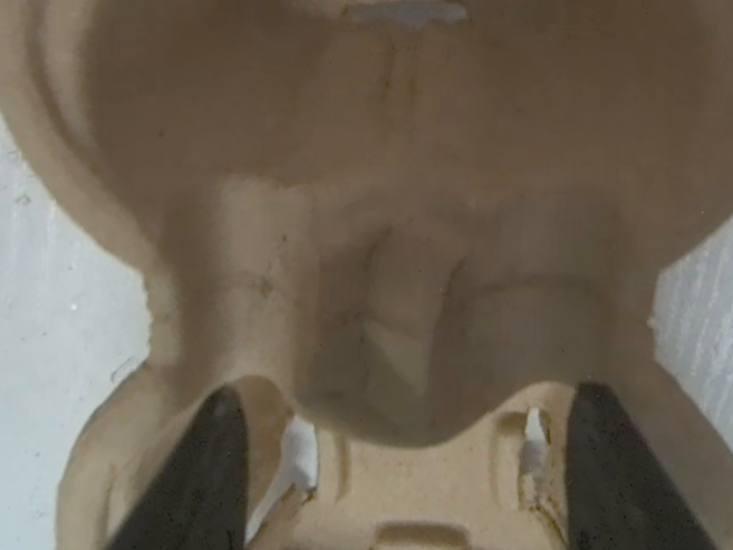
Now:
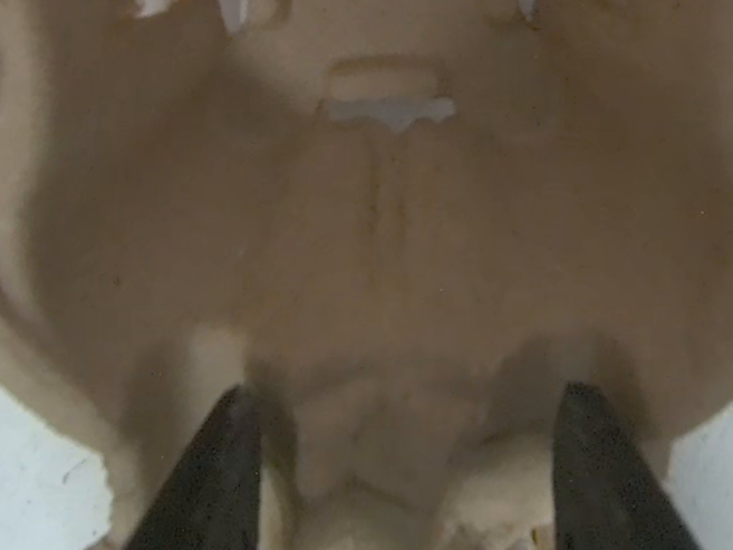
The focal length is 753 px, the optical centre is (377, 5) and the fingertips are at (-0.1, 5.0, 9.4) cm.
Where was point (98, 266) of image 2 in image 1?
[145, 118]
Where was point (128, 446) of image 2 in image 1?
[166, 268]
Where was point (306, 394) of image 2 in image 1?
[322, 222]
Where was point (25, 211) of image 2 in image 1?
[83, 47]
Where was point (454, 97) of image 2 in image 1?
[466, 3]
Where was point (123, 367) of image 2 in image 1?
[163, 199]
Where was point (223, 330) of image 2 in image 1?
[251, 180]
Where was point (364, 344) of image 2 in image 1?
[373, 179]
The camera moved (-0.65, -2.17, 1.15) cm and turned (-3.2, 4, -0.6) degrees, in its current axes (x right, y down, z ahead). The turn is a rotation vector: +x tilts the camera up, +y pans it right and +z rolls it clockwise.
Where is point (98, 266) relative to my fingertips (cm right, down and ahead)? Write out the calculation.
Same point in image 1: (145, 118)
Lens distortion: small
Without the rotation = (145, 118) rotated by (3.2, -4, 0.6) degrees = (87, 75)
Shift in y = 75 - 266 = -191 px
Pixels from centre = 75 - 5 = 70 px
Depth = (focal length * move down - pixels from centre * move ahead) / shift = (753 * (-2.17) - 70 * 1.15) / (-191) = (-1634.01 - 80.5) / (-191) = -1714.51 / (-191) = 9.0 cm
Right of the camera: about -3.3 cm
Down from the camera: about 2.9 cm
From the fingertips = (right, down, depth) - fingertips = (-3.3, 2.9, 9.0) - (-0.1, 5.0, 9.4) = (-3.2, -2.1, -0.4) cm
Would closing now pinch that exact spot? no
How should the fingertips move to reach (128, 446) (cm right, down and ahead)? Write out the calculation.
Same point in image 1: (166, 268)
Lens distortion: small
Without the rotation = (166, 268) rotated by (3.2, -4, 0.6) degrees = (110, 224)
Shift in y = 224 - 446 = -222 px
Pixels from centre = 224 - 5 = 219 px
Depth = (focal length * move down - pixels from centre * move ahead) / shift = (753 * (-2.17) - 219 * 1.15) / (-222) = (-1634.01 - 251.85) / (-222) = -1885.86 / (-222) = 8.5 cm
Right of the camera: about -2.8 cm
Down from the camera: about 4.7 cm
From the fingertips = (right, down, depth) - fingertips = (-2.8, 4.7, 8.5) - (-0.1, 5.0, 9.4) = (-2.7, -0.3, -0.9) cm
Would closing now pinch that exact spot? maybe
